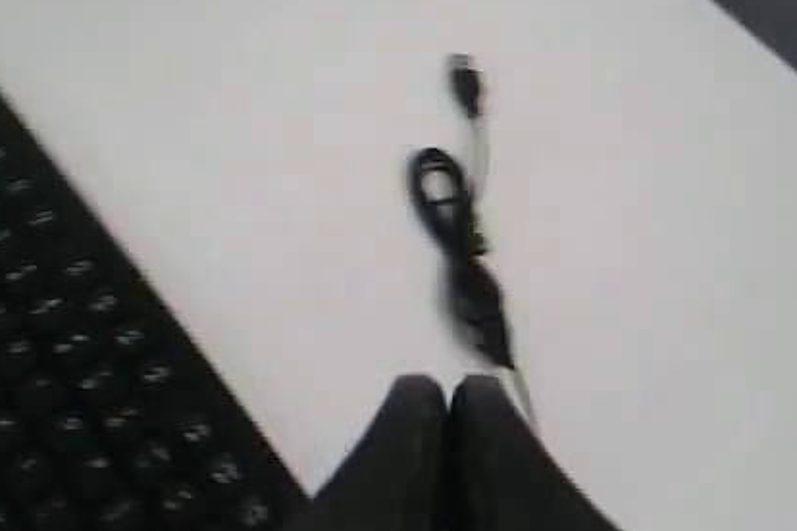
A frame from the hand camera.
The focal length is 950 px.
Operator: Is the keyboard at (45, 470) less than 51 centimetres from where the fingers end? Answer yes or no.
Robot: yes
